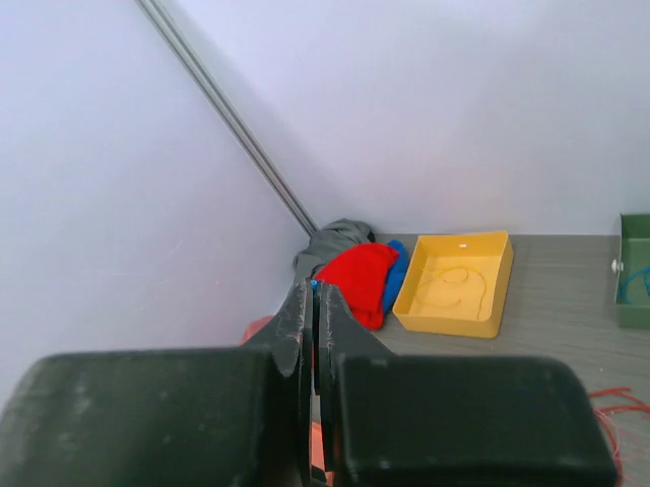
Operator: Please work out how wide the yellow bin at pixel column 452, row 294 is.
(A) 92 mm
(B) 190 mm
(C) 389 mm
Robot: (B) 190 mm
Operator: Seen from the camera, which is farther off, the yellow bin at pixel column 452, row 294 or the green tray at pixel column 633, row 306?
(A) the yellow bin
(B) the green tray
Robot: (A) the yellow bin
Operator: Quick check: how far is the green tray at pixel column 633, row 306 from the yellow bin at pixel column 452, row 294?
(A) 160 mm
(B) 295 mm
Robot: (B) 295 mm
